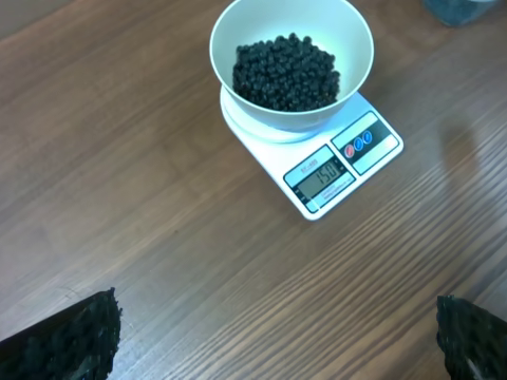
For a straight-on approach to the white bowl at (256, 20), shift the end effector 0.035 metres to the left and 0.076 metres up.
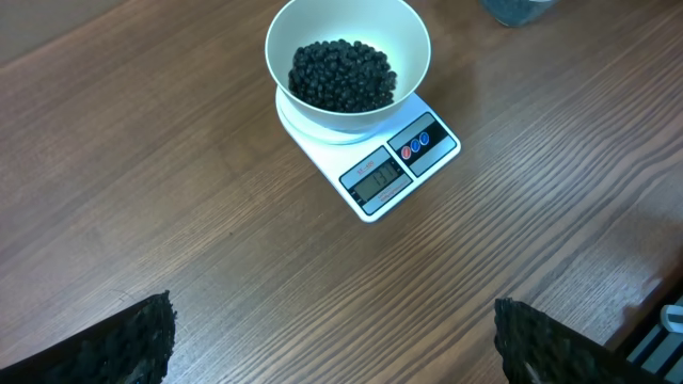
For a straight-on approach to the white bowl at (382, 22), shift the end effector 0.046 metres to the right and 0.073 metres up.
